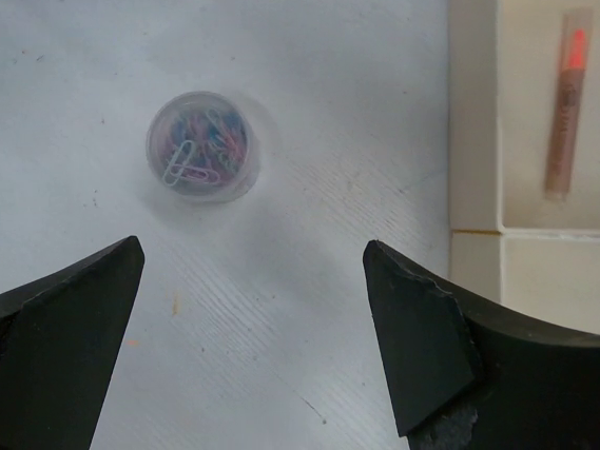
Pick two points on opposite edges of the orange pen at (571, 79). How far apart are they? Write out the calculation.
Actual size ≈ 12.1 cm
Opposite edges: (557, 199), (580, 8)
Size in the image = sqrt((580 - 557)^2 + (199 - 8)^2) = 192 px
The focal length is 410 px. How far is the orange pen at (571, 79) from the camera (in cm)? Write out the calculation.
Depth = focal length * actual size / size in the image = 410 * 12.1 / 192 = 25.8 cm
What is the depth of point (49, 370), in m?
0.089
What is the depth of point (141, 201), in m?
0.280
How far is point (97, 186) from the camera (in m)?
0.283
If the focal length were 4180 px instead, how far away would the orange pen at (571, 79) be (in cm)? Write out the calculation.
Depth = focal length * actual size / size in the image = 4180 * 12.1 / 192 = 263.4 cm
